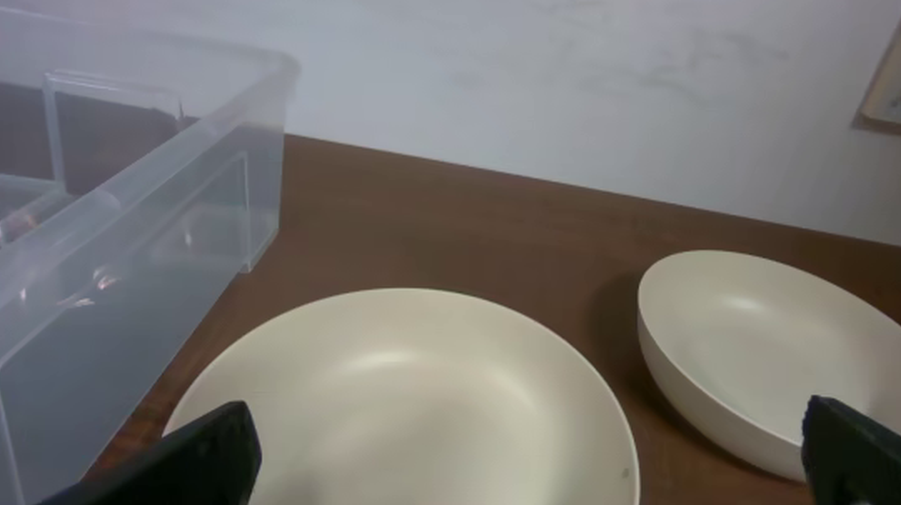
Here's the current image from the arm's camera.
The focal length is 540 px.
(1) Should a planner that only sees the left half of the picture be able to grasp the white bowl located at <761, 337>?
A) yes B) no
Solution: B
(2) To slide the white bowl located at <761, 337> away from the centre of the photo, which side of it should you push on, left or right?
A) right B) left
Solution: B
